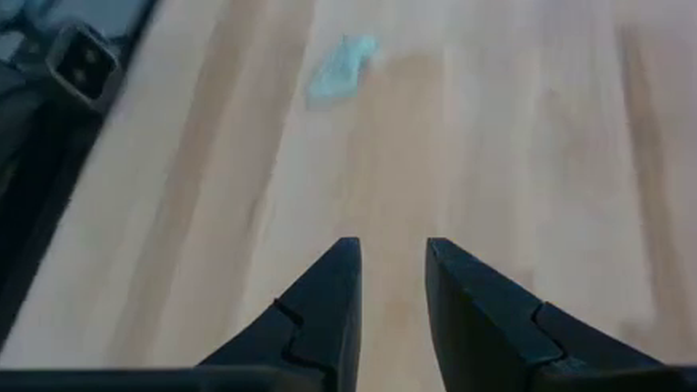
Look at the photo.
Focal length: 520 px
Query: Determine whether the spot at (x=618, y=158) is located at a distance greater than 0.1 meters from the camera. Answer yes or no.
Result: Yes.
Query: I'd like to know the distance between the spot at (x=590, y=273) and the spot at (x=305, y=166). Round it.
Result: 0.15 meters.
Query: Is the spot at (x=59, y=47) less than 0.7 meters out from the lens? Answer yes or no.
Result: Yes.
